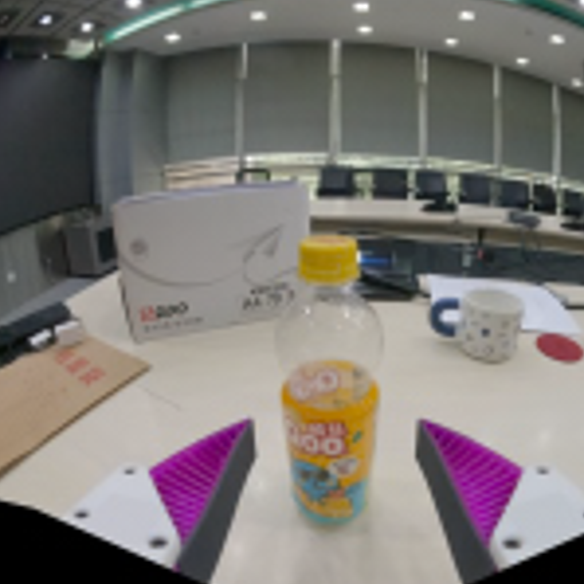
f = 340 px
### How far is the spot at (131, 433) to the spot at (386, 111)?
(A) 8.22 m
(B) 12.74 m
(C) 5.30 m
C

### How far is the spot at (527, 323) to the spot at (213, 319)?
(A) 0.21 m
(B) 0.33 m
(C) 0.13 m
(D) 0.54 m
D

### How far is the spot at (178, 41) to the spot at (519, 194)?
(A) 5.66 m
(B) 10.69 m
(C) 20.18 m
A

### does the spot at (386, 111) sit further than 3 m away from the lens
(A) No
(B) Yes
B

### What's nearer the camera in this picture, the spot at (178, 41) or the spot at (527, 323)?
(A) the spot at (178, 41)
(B) the spot at (527, 323)
B

